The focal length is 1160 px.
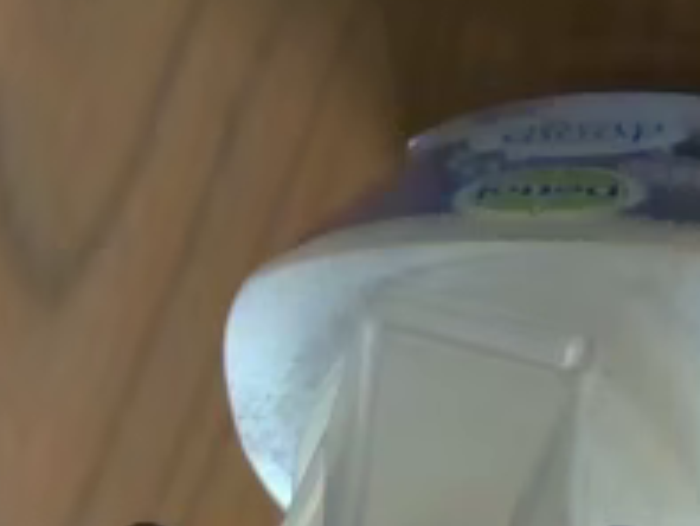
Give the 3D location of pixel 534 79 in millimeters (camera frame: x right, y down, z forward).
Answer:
(37, -37, 228)

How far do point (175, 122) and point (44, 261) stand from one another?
6.1 centimetres

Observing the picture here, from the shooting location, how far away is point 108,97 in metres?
0.28

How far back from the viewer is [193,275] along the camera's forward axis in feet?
0.93

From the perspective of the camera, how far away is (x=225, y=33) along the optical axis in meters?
0.26

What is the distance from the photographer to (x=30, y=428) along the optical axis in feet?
1.07

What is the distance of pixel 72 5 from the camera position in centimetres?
27.6

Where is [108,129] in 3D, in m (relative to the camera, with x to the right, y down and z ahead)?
(-0.059, -0.033, 0.283)

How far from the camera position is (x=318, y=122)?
255 millimetres

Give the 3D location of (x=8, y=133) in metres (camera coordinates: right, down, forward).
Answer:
(-0.088, -0.034, 0.298)

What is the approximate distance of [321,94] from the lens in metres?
0.25

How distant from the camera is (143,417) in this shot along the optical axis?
0.30 m

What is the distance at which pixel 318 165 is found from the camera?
0.26 metres
